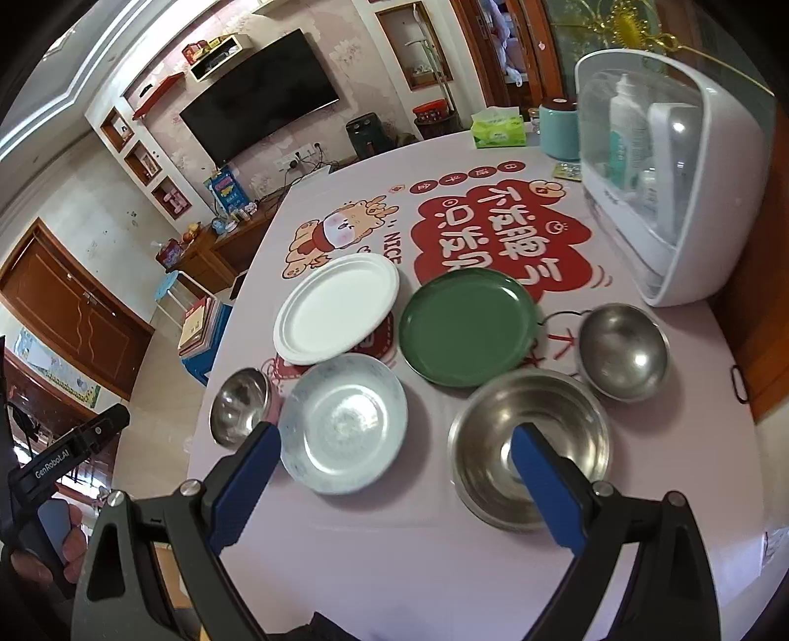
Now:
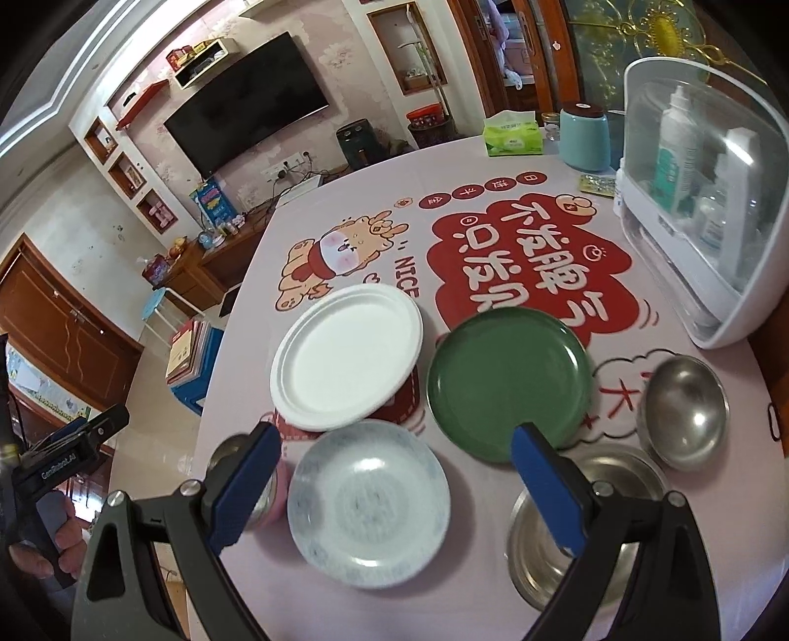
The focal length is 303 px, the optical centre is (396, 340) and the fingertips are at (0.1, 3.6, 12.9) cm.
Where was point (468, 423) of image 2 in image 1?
[430, 358]
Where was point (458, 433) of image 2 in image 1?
[421, 366]
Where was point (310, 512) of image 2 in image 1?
[295, 433]
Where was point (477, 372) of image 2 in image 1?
[440, 319]
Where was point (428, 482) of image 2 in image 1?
[392, 402]
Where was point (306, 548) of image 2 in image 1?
[289, 463]
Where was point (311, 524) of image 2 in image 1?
[295, 444]
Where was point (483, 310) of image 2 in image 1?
[449, 272]
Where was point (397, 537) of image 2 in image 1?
[364, 450]
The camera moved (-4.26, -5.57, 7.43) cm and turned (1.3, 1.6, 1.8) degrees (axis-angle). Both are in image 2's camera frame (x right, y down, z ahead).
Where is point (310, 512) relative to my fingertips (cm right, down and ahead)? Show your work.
Same point in image 1: (295, 433)
Lens distortion: too large to triangulate
Estimated depth: about 28.9 cm
Right of the camera: about -9.6 cm
Down from the camera: about 19.1 cm
Offset = (right, down, depth) - fingertips = (-9.6, 19.1, 28.9) - (0.1, 3.6, 12.9) = (-9.7, 15.5, 16.0) cm
Between the fingers? no
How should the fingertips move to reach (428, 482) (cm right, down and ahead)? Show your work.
Same point in image 1: (392, 402)
Lens distortion: too large to triangulate
Estimated depth: about 27.4 cm
Right of the camera: about 3.2 cm
Down from the camera: about 14.0 cm
Offset = (right, down, depth) - fingertips = (3.2, 14.0, 27.4) - (0.1, 3.6, 12.9) = (3.1, 10.4, 14.5) cm
Between the fingers? no
